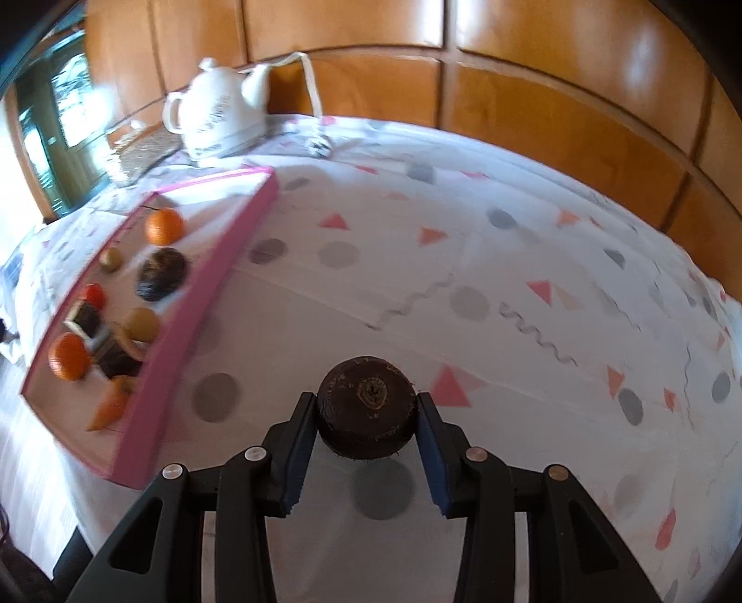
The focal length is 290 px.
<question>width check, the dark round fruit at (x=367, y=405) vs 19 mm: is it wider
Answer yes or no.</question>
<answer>yes</answer>
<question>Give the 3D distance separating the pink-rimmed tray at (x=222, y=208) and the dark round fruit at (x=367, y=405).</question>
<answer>roughly 261 mm</answer>
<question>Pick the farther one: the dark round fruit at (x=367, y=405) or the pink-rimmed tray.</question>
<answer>the pink-rimmed tray</answer>
